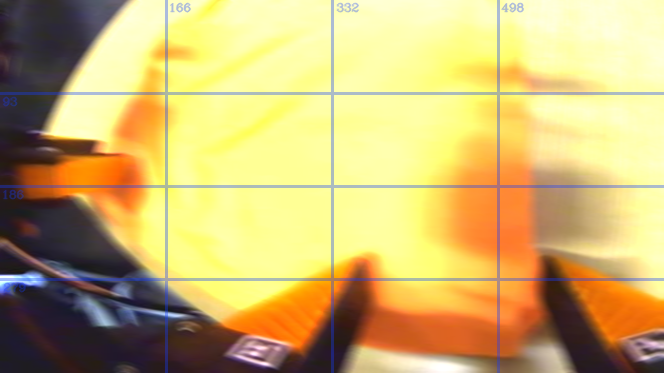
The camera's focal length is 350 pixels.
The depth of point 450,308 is 12.7 cm.
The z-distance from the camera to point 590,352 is 6.8 cm.
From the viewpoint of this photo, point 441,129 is 15.0 cm away.
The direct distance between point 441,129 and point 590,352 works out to 12.4 cm.
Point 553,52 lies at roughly 14.5 cm from the camera.
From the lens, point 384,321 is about 13.9 cm away.
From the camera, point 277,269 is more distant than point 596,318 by 8.8 cm.
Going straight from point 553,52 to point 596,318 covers 16.1 cm.
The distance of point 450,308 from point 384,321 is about 3.0 cm.
